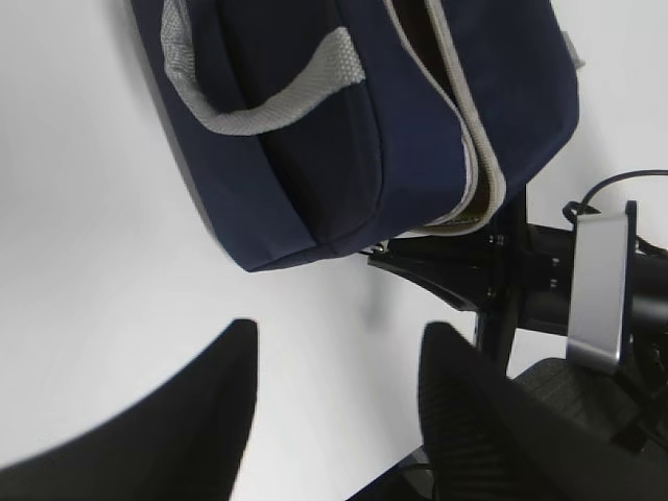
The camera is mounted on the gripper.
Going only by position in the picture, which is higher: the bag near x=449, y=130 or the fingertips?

the bag near x=449, y=130

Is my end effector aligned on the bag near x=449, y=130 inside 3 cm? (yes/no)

no

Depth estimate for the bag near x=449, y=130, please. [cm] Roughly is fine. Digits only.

20

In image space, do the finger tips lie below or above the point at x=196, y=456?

above

